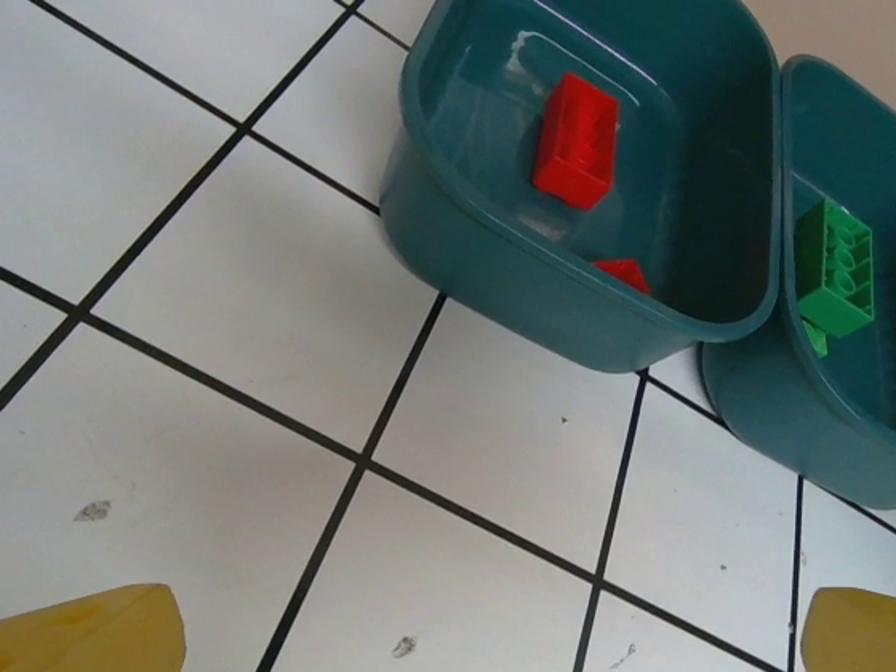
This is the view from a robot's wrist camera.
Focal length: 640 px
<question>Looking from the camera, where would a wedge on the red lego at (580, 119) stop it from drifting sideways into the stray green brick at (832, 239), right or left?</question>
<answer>right</answer>
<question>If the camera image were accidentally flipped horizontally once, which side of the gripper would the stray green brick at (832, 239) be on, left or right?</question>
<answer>left</answer>
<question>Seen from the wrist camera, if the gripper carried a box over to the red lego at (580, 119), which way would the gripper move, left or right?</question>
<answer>right</answer>
